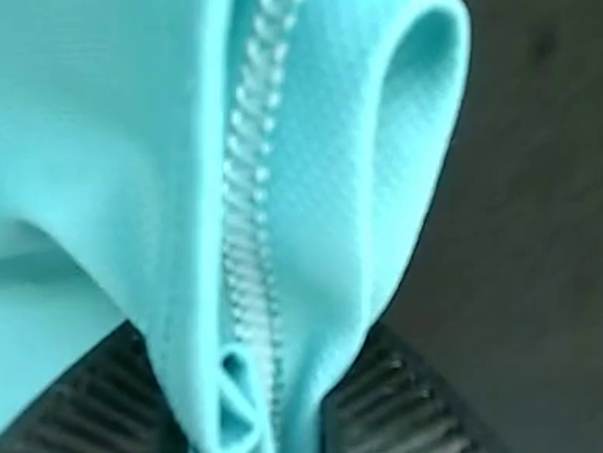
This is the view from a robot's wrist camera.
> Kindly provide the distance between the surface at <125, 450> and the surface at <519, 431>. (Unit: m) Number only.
0.123
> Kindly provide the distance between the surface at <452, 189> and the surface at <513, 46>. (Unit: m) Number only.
0.039
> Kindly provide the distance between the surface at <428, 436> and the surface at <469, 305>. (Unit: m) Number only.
0.090
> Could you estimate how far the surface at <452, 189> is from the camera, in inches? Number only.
7.0
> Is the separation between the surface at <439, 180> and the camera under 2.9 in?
no
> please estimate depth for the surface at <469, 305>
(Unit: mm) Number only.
181
